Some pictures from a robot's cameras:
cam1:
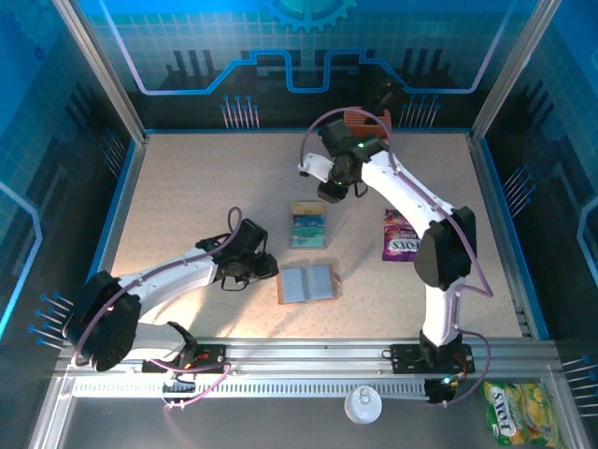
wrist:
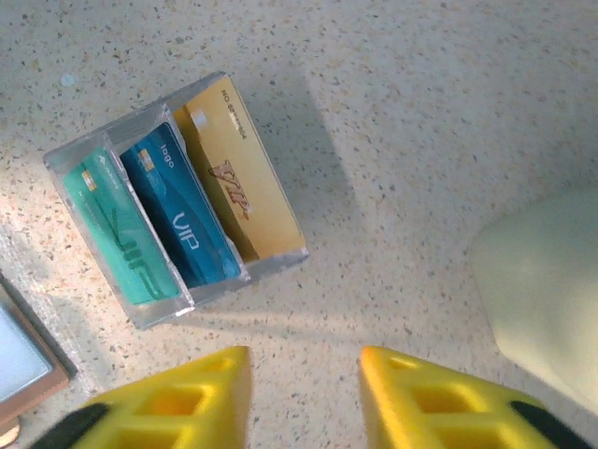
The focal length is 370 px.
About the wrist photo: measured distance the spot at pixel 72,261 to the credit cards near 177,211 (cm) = 9
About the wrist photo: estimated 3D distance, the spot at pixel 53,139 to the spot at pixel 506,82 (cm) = 31
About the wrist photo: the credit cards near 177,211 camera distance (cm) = 20
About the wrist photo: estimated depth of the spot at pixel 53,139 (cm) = 22
